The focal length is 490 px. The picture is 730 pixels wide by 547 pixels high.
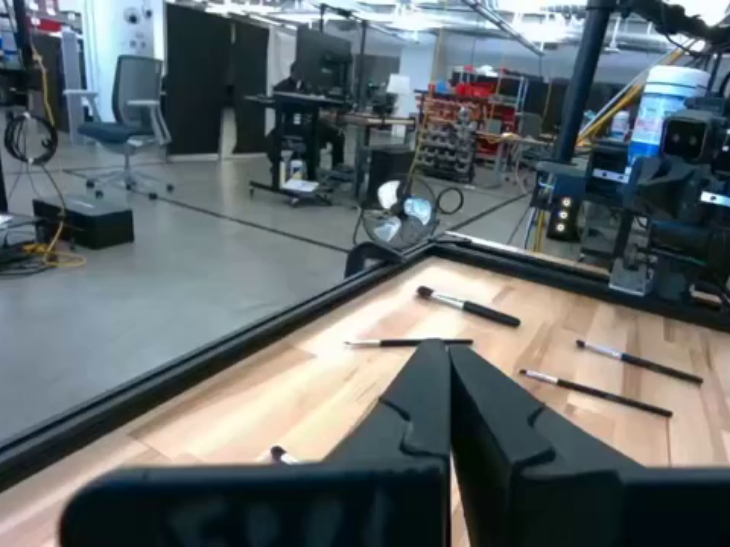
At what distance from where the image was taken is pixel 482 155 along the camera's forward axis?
12.144 feet

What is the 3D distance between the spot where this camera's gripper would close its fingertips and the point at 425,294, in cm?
36.9

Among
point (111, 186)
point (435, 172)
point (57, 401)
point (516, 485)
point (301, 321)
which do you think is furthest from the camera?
point (435, 172)

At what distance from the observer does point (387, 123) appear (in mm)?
3337

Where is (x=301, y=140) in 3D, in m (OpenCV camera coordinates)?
(-0.416, -0.891, 3.353)

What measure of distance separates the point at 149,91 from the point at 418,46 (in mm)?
1920

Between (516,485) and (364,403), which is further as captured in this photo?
(364,403)

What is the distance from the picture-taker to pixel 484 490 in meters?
0.072

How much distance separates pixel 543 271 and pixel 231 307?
60.10 inches

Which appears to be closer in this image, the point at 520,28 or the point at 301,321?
the point at 301,321

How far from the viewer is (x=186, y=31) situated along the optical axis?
11.791 feet

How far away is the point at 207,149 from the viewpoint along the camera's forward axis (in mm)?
3922

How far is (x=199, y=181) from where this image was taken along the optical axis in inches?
128.97

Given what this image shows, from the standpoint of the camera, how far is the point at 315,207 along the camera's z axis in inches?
118.94

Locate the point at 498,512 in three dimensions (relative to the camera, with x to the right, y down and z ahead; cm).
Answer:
(1.8, 3.3, 6.6)

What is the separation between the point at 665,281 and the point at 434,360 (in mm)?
552

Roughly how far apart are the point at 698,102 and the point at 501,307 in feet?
0.979

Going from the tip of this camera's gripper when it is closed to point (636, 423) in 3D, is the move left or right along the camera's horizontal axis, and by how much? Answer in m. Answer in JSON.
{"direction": "right", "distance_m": 0.172}

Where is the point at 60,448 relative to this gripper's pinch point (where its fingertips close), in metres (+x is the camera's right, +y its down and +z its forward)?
(-0.188, 0.078, 0.178)

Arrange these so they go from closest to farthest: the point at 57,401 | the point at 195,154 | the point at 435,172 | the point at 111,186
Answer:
1. the point at 57,401
2. the point at 111,186
3. the point at 435,172
4. the point at 195,154

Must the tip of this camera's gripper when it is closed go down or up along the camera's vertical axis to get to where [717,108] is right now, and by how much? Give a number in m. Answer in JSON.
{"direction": "up", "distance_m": 0.186}

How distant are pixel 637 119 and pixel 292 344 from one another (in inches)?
17.74

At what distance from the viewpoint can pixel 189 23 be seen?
3.605 meters

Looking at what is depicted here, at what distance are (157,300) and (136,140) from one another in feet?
5.501

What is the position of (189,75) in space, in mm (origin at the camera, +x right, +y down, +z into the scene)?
(-1261, -1434, 3672)

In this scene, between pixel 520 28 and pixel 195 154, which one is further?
pixel 195 154

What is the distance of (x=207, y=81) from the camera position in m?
3.797
